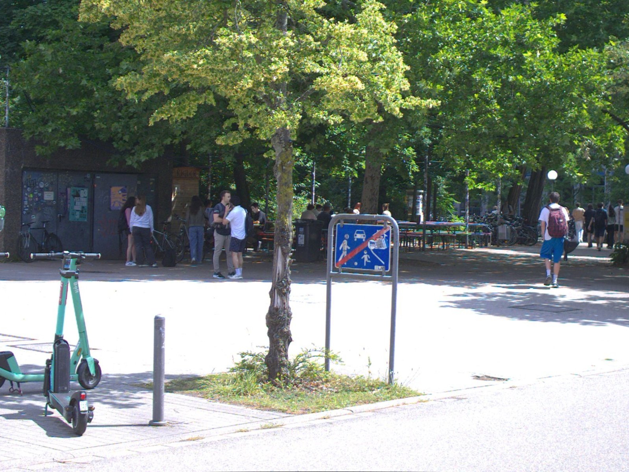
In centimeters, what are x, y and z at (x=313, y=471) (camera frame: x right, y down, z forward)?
(-1, 147, 848)

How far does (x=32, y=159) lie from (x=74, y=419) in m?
23.8

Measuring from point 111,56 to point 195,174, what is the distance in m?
6.90

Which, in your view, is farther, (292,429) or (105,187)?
(105,187)

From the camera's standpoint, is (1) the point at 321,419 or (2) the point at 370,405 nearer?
(1) the point at 321,419

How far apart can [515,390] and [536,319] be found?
786 cm

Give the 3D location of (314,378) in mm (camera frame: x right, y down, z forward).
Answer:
(0, 1305, 12392)

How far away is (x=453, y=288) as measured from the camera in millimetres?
25230

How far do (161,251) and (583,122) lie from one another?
10.6m

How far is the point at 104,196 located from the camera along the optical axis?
113ft

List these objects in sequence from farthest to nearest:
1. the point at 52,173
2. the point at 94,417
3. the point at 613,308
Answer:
the point at 52,173 → the point at 613,308 → the point at 94,417

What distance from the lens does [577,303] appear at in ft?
77.3

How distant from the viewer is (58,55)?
31.5 m

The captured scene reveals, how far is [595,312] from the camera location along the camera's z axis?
22.1 metres

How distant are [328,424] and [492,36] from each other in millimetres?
17282

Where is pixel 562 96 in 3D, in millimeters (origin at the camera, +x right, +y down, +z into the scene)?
(4911, -2737, 26645)

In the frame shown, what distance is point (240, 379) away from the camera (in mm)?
12774

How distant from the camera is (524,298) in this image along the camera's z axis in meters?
24.2

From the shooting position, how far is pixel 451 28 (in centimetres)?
2648

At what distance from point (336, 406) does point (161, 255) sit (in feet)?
68.8

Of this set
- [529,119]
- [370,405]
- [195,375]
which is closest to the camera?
[370,405]

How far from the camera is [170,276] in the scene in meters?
27.7

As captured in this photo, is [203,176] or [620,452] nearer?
[620,452]
